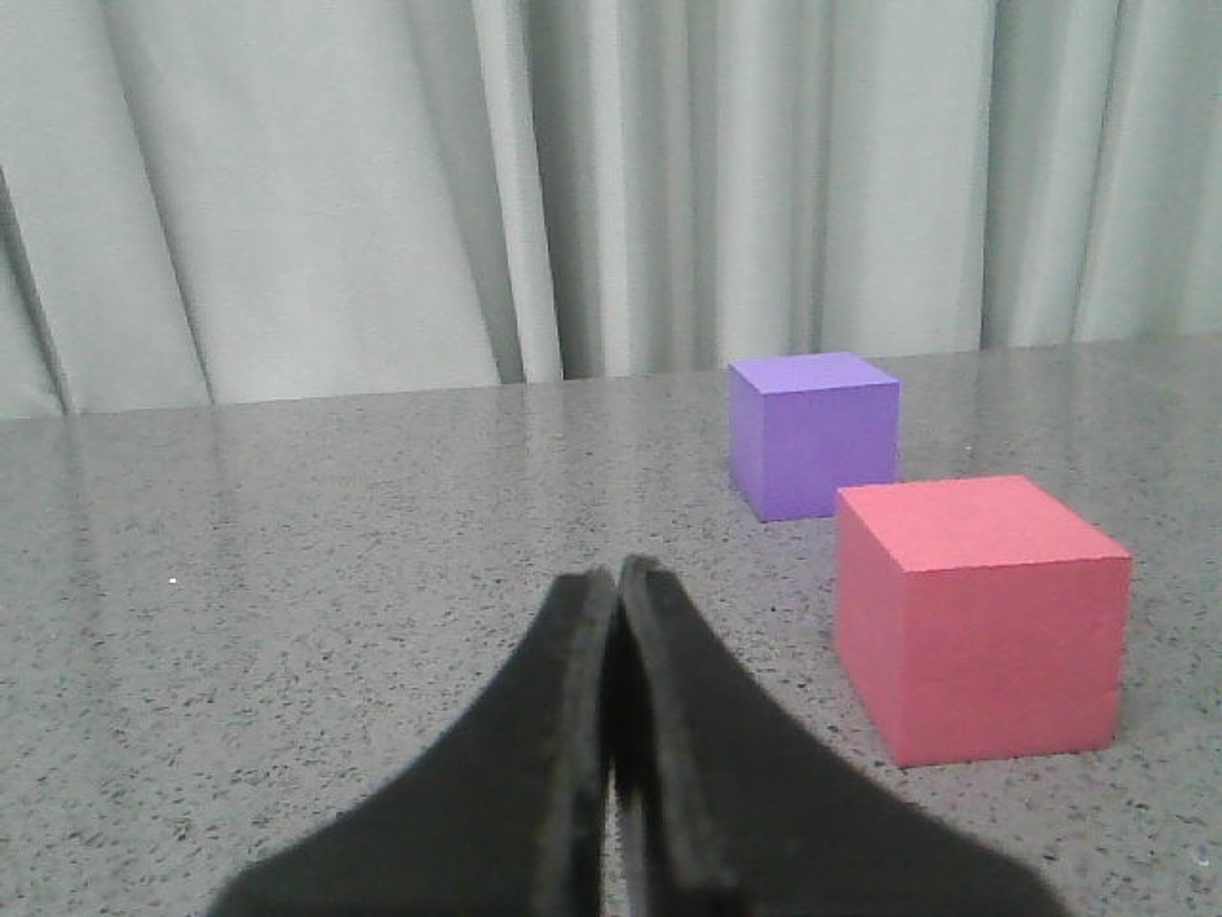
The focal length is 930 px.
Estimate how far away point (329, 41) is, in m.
0.59
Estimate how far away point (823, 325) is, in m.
0.71
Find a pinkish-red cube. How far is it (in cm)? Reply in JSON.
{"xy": [982, 597], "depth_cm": 24.1}
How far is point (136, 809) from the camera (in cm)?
25.6
